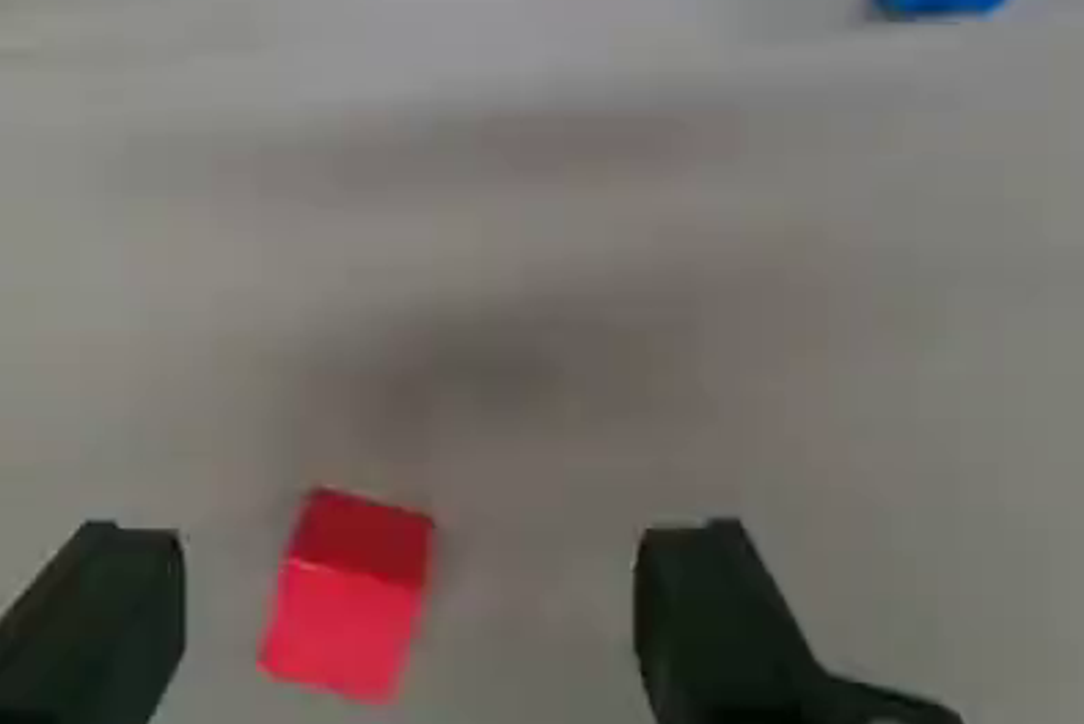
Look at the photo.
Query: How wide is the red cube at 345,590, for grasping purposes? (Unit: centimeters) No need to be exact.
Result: 5 centimeters
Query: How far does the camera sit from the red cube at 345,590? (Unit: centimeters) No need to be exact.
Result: 36 centimeters
